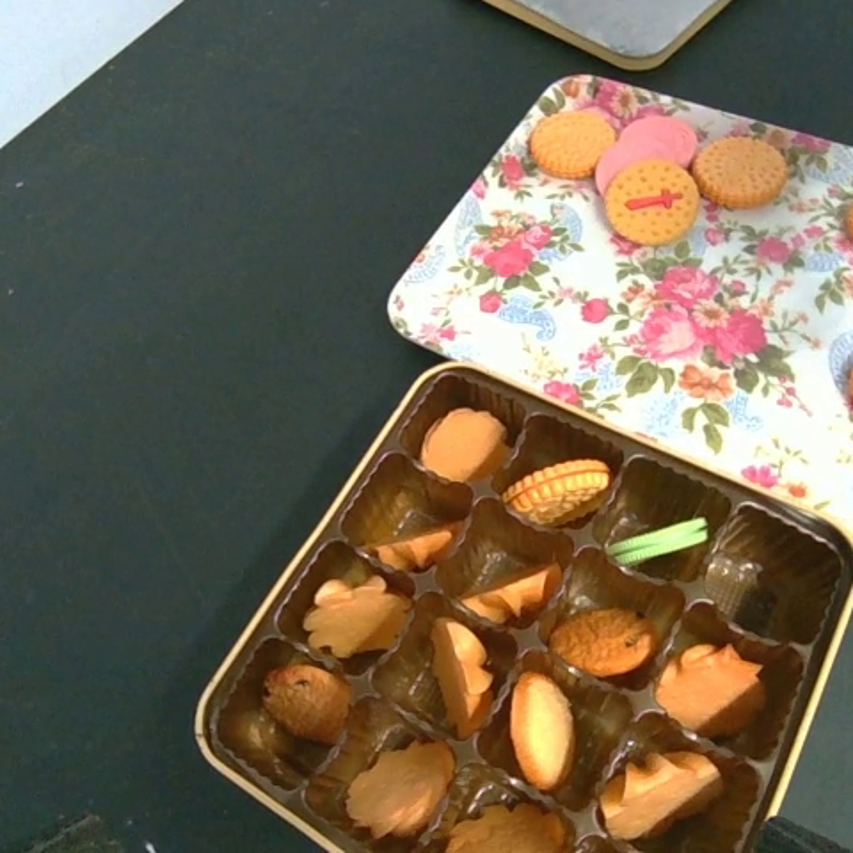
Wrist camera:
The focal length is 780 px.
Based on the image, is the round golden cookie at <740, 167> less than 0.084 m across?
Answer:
Yep.
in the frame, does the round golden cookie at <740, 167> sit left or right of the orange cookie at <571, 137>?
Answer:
Right.
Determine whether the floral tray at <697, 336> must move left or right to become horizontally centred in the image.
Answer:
Left.
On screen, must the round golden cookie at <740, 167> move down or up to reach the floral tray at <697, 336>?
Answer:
Down.
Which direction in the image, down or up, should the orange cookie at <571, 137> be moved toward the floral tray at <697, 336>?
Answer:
Down.
